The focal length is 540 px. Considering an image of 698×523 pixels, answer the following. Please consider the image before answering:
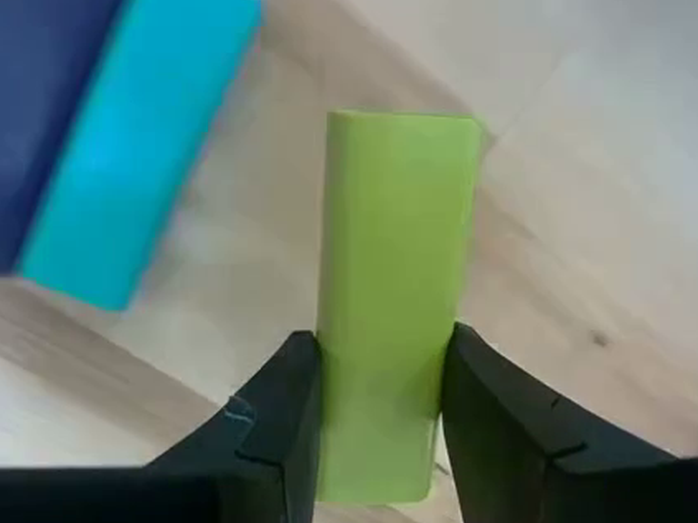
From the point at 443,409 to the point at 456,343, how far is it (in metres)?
0.01

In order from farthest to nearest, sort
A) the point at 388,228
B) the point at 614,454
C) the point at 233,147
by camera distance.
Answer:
the point at 233,147
the point at 388,228
the point at 614,454

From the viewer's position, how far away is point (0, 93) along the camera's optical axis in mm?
111

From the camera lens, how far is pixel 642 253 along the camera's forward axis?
0.513 feet

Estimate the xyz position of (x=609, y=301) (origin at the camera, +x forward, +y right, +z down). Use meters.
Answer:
(0.158, 0.077, 0.012)

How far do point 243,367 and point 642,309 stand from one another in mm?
118

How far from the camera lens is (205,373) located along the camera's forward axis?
0.14m

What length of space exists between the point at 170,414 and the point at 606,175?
13.7 centimetres

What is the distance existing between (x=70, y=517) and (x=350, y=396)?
6.5 cm

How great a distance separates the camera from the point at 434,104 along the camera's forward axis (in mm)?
138

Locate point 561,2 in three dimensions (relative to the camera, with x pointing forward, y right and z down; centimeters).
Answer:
(13.7, 5.4, -6.6)

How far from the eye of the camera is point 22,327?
0.14 metres

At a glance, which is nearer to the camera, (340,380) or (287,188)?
(340,380)

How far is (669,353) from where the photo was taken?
0.17m

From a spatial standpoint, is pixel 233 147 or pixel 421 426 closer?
pixel 421 426

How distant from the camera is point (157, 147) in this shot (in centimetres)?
11.6

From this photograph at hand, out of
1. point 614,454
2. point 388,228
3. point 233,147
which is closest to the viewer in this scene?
point 614,454

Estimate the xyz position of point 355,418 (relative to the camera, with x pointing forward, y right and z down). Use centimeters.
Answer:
(9.6, 0.1, 2.8)

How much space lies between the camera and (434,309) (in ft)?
0.31

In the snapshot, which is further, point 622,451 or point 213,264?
point 213,264

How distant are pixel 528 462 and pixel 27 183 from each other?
0.11 m

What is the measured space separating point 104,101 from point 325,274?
0.204ft

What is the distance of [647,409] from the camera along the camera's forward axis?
16.8 cm
